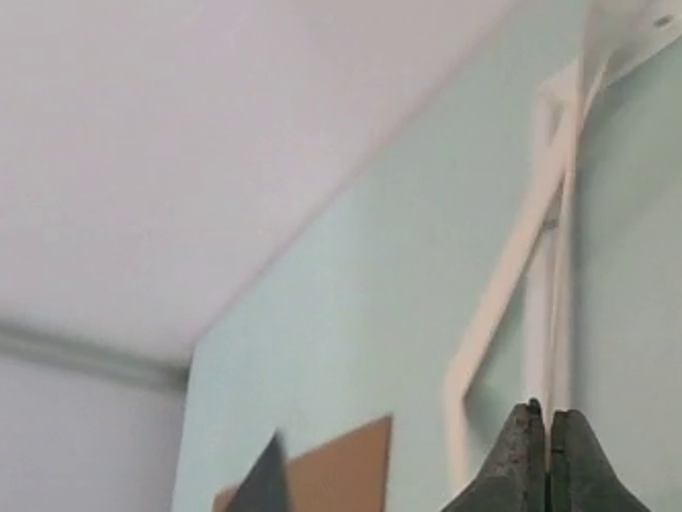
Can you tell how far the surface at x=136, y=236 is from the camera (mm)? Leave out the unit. 926
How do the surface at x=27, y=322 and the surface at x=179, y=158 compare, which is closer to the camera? surface at x=179, y=158
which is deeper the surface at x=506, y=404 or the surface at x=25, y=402 surface at x=25, y=402
